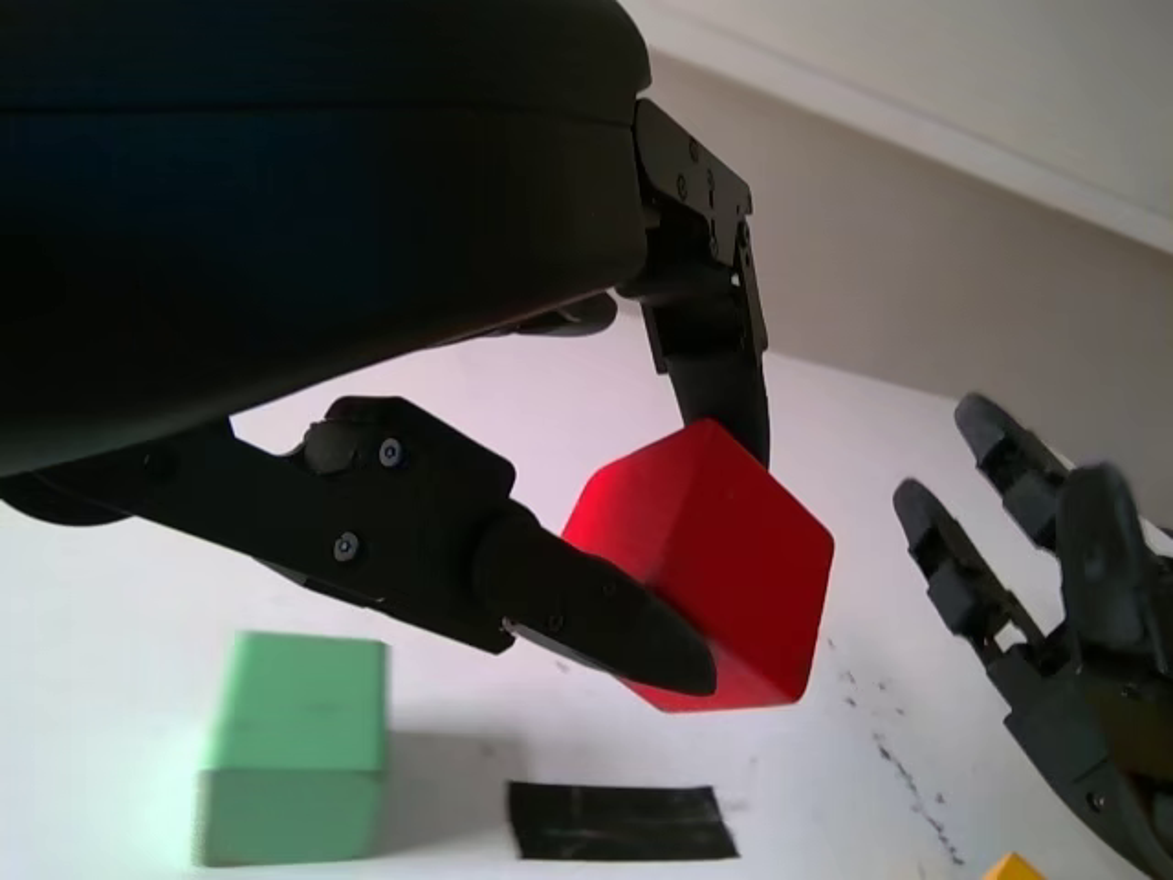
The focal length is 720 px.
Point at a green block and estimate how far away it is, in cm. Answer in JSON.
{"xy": [292, 741], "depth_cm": 18.4}
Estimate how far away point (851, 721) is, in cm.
32.9
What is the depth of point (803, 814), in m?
0.281
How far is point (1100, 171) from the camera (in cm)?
63.8
